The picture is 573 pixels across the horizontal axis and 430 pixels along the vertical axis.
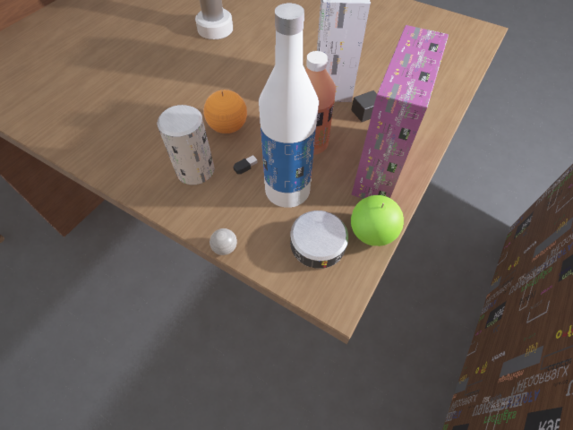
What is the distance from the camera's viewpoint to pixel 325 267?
546 mm

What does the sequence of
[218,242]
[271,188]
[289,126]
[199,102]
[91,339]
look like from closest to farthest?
[289,126], [218,242], [271,188], [199,102], [91,339]

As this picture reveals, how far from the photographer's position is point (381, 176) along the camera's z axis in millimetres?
562

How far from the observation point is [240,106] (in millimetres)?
658

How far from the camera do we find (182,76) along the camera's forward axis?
2.602 ft

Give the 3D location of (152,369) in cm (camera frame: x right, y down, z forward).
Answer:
(-39.2, 45.3, 109.3)

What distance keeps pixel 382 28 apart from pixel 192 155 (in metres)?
0.61

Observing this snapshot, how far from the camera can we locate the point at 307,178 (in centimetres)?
57.2

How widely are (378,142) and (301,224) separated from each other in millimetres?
159

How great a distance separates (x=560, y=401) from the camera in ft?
1.92

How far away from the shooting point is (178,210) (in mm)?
609

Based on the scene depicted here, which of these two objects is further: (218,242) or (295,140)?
(218,242)

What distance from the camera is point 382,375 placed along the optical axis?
1.09m

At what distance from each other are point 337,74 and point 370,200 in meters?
0.29

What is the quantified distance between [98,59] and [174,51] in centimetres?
16.4

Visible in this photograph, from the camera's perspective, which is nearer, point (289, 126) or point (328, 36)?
point (289, 126)

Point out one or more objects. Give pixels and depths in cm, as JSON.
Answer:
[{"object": "box", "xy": [398, 110], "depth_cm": 45.8}, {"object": "block", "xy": [363, 106], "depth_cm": 69.6}, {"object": "can", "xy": [319, 239], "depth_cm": 54.0}]

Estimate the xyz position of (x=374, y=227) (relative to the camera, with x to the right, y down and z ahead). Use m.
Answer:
(0.124, 0.017, 0.522)
